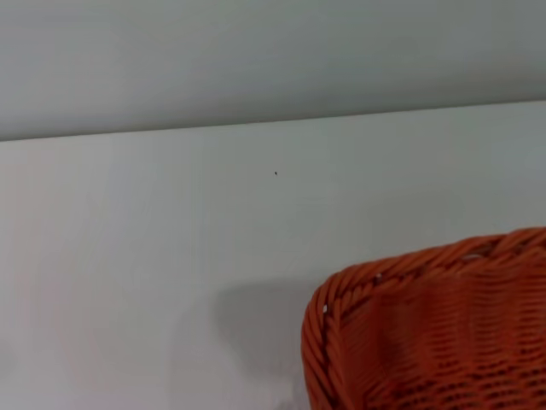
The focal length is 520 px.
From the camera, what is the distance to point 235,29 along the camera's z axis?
35.1 centimetres

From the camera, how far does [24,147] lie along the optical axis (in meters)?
0.377

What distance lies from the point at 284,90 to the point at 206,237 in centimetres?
14.1

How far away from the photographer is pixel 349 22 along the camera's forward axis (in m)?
0.358

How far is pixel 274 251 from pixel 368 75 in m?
0.163

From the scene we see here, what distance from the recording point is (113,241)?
1.084ft

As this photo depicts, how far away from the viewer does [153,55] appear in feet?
1.184

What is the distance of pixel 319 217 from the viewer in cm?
34.0

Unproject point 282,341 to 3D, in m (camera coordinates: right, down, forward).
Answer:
(0.009, 0.076, 0.297)

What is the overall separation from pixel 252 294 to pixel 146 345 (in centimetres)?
6.7

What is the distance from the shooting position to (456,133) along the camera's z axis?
1.236ft

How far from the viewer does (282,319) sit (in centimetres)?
30.3

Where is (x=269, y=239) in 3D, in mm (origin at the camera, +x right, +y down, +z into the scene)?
(1, 21, 331)

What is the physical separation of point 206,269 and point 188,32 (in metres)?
0.159

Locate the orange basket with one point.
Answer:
(426, 334)
